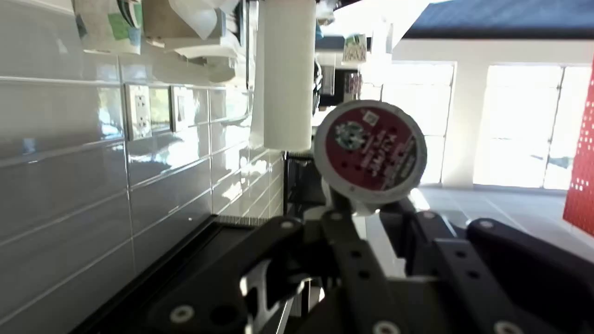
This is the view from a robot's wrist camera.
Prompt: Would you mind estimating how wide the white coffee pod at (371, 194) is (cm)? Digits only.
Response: 4.5

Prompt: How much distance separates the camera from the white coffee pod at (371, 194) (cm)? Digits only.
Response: 13.4

